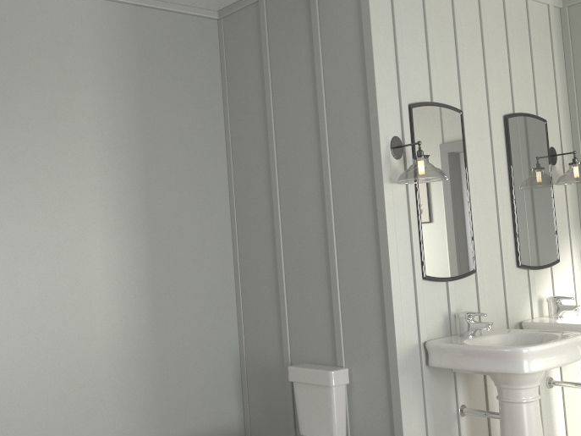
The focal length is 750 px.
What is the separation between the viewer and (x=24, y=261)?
349 cm

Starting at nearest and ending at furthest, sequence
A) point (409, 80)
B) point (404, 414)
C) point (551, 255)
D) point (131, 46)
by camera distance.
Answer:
1. point (404, 414)
2. point (409, 80)
3. point (131, 46)
4. point (551, 255)

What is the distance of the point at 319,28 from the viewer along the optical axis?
371 centimetres

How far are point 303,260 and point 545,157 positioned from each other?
62.8 inches

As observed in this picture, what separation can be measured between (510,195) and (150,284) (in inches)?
78.7

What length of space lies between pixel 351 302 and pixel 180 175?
47.5 inches

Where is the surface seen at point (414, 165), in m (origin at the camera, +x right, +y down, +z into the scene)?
(0.56, -0.24, 3.37)

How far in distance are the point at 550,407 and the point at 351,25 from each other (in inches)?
93.1

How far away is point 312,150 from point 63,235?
130cm

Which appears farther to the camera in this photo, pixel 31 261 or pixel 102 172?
pixel 102 172

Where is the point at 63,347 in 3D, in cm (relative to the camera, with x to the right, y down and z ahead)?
(-109, 62, 358)

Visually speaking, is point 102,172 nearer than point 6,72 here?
No

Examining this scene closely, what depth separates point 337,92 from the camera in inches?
143

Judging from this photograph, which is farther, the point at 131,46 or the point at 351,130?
the point at 131,46

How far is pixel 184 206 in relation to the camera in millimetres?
4099

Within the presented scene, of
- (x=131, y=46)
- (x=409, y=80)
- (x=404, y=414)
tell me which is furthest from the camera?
(x=131, y=46)

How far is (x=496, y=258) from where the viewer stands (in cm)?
397

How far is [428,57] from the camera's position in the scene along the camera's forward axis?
3717mm

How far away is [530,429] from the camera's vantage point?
334 centimetres

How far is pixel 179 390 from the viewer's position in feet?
13.1

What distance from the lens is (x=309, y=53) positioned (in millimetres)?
3779

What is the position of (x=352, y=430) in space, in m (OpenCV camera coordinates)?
(0.29, 1.02, 3.62)

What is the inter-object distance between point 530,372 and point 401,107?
1319 mm
